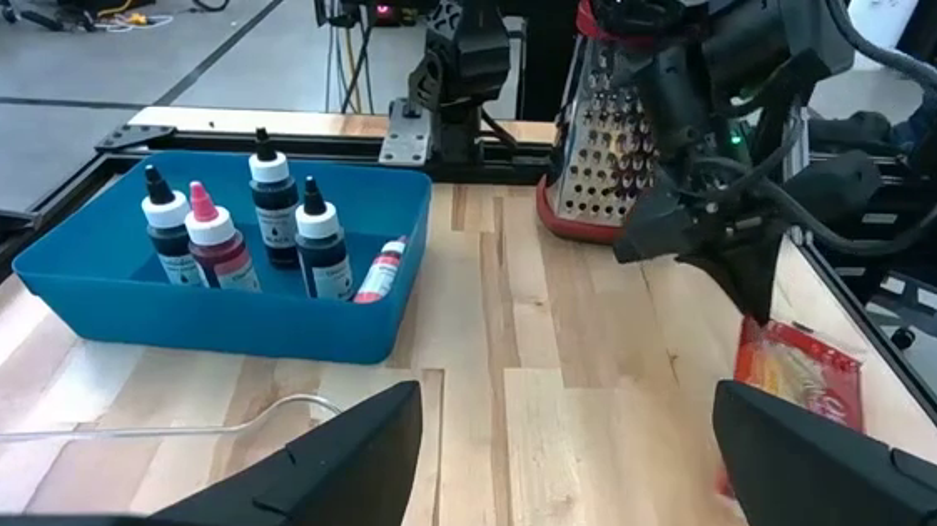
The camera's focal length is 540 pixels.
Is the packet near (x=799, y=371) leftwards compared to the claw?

No.

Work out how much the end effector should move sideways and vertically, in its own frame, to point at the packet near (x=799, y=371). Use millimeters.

192 right and 126 down

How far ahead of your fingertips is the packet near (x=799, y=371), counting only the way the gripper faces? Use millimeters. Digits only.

262

